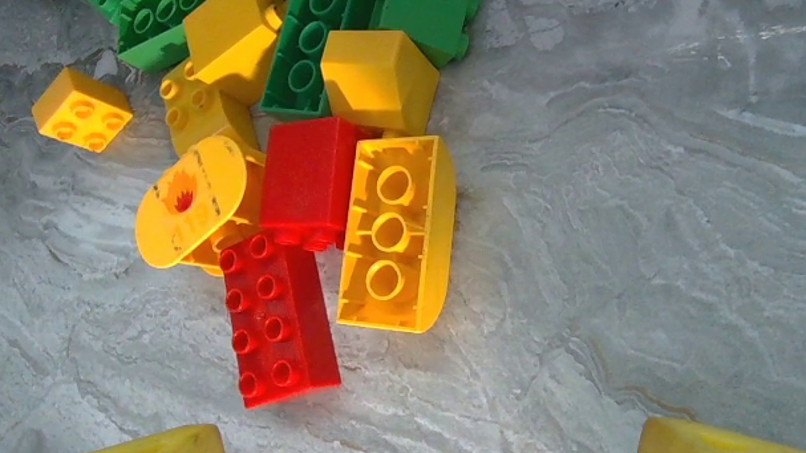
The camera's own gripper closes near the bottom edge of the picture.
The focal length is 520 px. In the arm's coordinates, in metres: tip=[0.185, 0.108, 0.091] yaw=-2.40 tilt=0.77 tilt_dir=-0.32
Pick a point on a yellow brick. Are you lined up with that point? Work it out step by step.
Yellow brick: pixel (81, 110)
Where the gripper would land, going straight down: (542, 408)
Offset right in the image ≈ -0.218 m
Offset up in the image ≈ 0.143 m
Image right, in the arm's axes = (cos(yaw), sin(yaw)) = (cos(-2.40), sin(-2.40)) = (-0.737, -0.675)
Image up, in the arm's axes = (-sin(yaw), cos(yaw)) = (0.675, -0.737)
Move = offset right · image right + offset up · image up = -0.218 · (-0.737, -0.675) + 0.143 · (0.675, -0.737) = (0.257, 0.042) m
Goal = tip + move = (0.185, 0.108) + (0.257, 0.042) = (0.442, 0.150) m
Length of the move = √(0.257² + 0.042²) = 0.260 m
Lined up (within 0.02 m)? 0.260 ≥ 0.02, so no
